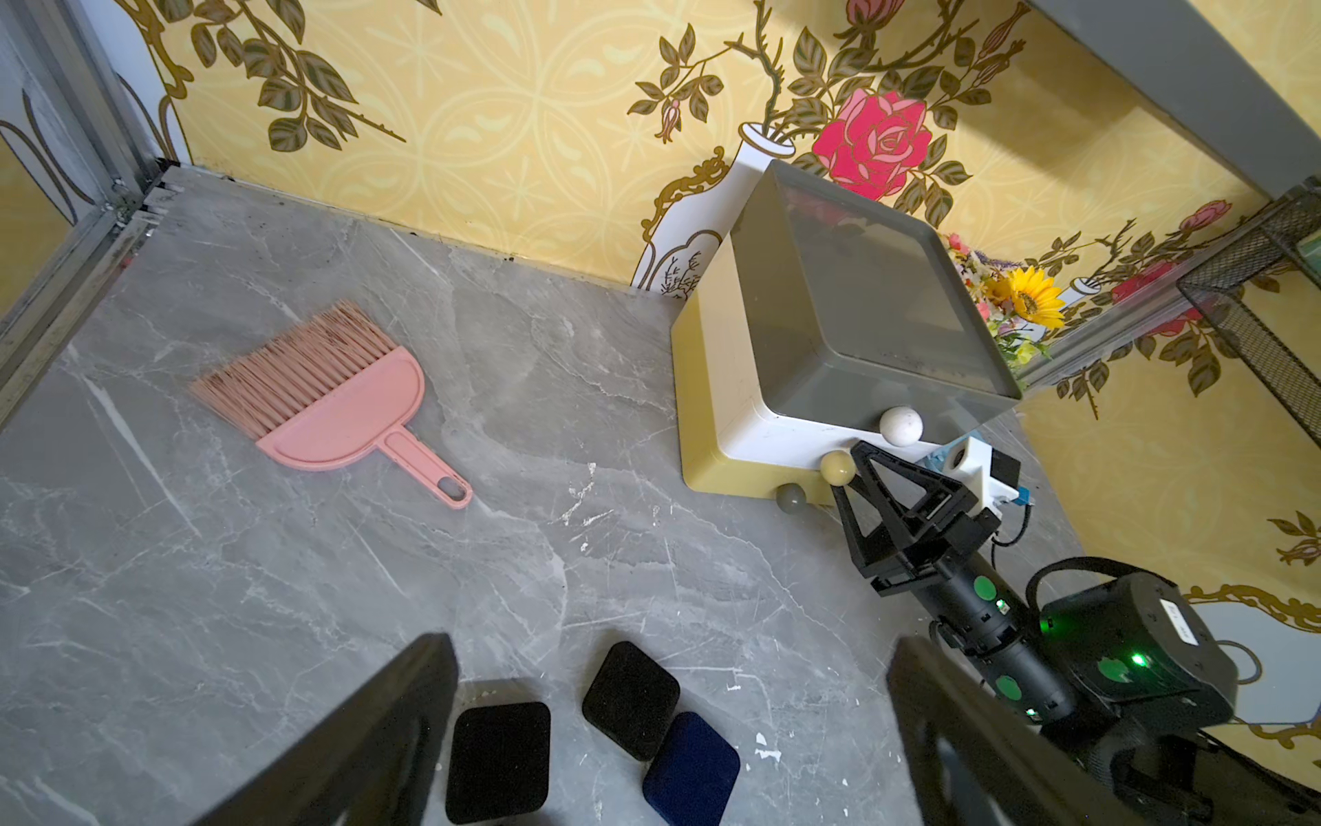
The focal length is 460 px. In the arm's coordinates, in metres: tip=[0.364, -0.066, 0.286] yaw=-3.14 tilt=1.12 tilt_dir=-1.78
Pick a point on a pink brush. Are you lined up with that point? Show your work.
Pink brush: at (336, 406)
Where the gripper would land if lowered straight down: (501, 715)
Gap right in the picture ≈ -0.159 m
Gap up in the picture ≈ 0.186 m
Picture right, in the arm's axes = (cos(yaw), sin(yaw)) = (cos(-3.14), sin(-3.14)) = (-1.000, -0.002)
Picture up, in the arm's axes = (-sin(yaw), cos(yaw)) = (0.002, -1.000)
Move = gap right · picture right + gap up · picture up = -0.159 · (-1.000, -0.002) + 0.186 · (0.002, -1.000) = (0.159, -0.186) m
Target = tip + move = (0.364, -0.066) + (0.159, -0.186) = (0.523, -0.252) m
Distance to move = √(0.159² + (-0.186)²) = 0.245 m
Lined up (within 0.02 m)? 0.245 ≥ 0.02, so no
